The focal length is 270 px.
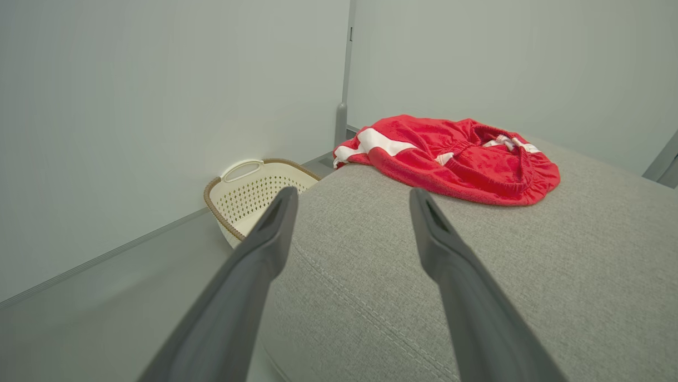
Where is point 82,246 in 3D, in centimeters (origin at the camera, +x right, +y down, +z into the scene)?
(-47.2, 10.2, 49.2)

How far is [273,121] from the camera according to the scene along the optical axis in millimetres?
692

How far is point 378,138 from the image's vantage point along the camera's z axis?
0.372 meters

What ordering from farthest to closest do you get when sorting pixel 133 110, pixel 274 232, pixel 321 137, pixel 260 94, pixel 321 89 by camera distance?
pixel 321 137 > pixel 321 89 > pixel 260 94 > pixel 133 110 > pixel 274 232

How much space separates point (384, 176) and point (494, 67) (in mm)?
633

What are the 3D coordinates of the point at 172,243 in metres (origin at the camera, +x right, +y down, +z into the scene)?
(-0.370, 0.116, 0.608)

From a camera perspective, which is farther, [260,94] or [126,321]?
[260,94]

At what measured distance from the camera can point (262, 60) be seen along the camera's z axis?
58.9 cm

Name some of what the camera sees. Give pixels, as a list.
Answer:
- garment [462, 160]

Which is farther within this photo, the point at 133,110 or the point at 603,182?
the point at 133,110

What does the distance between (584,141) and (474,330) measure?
0.885m

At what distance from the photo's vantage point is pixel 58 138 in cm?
39.4

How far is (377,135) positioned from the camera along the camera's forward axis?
374 millimetres

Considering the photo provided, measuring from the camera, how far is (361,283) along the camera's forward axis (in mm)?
241

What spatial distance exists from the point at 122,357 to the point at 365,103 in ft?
3.213

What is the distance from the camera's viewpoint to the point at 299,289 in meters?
0.259

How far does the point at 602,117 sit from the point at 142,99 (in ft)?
3.302

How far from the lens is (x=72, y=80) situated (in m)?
0.376
